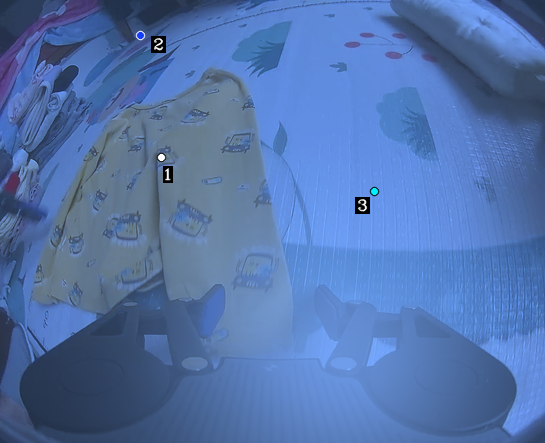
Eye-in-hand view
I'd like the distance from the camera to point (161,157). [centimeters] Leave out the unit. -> 22.2
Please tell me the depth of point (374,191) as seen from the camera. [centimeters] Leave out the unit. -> 17.8
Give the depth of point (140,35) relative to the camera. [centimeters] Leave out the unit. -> 83.3
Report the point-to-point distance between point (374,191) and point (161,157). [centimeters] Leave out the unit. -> 19.3
